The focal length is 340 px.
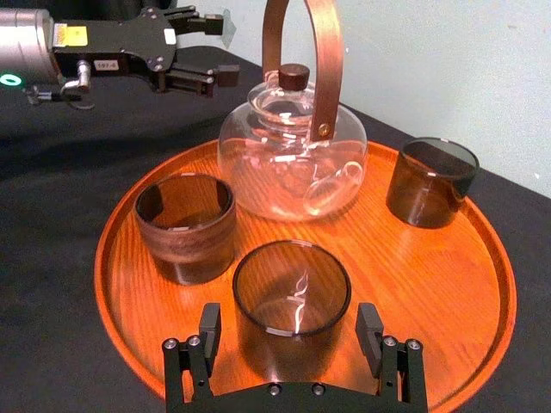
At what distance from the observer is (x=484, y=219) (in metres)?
0.297

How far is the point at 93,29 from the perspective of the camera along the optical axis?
0.284 metres

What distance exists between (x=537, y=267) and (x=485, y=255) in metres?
0.043

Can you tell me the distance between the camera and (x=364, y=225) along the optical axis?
0.310 meters

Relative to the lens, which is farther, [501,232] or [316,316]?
[501,232]

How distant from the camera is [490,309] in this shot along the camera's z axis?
241mm

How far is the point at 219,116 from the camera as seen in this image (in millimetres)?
492

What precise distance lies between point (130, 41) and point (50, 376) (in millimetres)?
260

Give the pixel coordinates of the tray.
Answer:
(430, 285)

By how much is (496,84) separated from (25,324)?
48.1 centimetres

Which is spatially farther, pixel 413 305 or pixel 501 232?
pixel 501 232

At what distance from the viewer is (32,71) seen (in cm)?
26.8

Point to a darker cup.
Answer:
(185,227)

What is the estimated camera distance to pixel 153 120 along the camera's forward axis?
1.572ft

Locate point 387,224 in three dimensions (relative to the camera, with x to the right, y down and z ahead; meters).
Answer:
(0.102, 0.011, 0.312)

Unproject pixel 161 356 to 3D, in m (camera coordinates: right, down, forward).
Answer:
(-0.073, 0.091, 0.212)

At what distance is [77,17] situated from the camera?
32.53 inches

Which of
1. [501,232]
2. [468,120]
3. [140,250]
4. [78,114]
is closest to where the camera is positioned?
[140,250]

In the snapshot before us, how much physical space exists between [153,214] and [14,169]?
0.243 m
